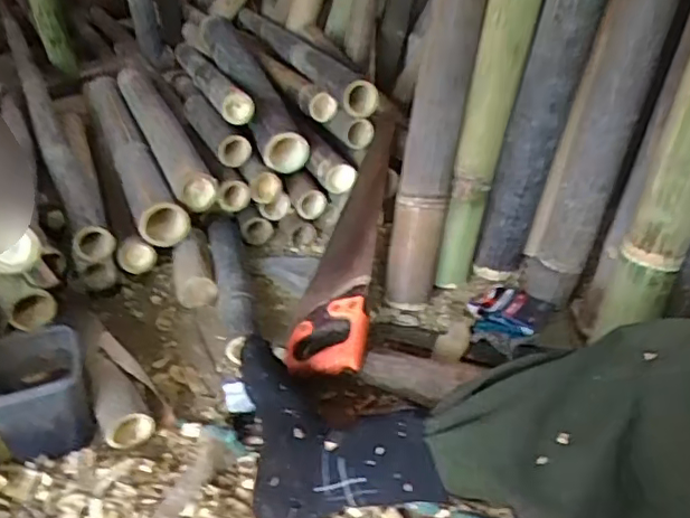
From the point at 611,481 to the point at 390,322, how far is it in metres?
0.45

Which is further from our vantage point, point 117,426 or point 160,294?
point 160,294

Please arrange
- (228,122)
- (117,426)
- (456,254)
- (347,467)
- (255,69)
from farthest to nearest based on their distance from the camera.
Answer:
(255,69) → (228,122) → (456,254) → (117,426) → (347,467)

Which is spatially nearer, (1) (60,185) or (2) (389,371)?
(2) (389,371)

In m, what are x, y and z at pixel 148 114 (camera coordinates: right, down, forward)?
(-0.364, -0.267, 1.186)

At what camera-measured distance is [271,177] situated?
101.4 centimetres

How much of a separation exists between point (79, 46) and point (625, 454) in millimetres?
1964

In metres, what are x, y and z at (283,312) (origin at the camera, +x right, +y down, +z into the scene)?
(-0.092, 0.080, 0.955)

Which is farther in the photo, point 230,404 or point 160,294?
point 160,294

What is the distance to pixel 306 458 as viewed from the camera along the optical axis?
64.9 cm

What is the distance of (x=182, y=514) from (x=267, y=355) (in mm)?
199

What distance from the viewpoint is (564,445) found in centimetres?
52.9

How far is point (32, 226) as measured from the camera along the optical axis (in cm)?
104.3

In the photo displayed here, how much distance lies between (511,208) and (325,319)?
31.1 centimetres

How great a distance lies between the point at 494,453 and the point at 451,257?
0.42 m

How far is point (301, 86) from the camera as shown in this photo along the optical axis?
1186mm

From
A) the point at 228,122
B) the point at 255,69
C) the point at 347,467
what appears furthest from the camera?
the point at 255,69

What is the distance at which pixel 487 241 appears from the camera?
934 millimetres

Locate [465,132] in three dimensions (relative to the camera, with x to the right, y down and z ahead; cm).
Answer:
(16.3, -17.1, 86.5)

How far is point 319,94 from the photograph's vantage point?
3.410 ft

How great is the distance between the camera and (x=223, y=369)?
0.88 meters

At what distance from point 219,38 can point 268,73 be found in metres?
0.15

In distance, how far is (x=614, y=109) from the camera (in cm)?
77.6
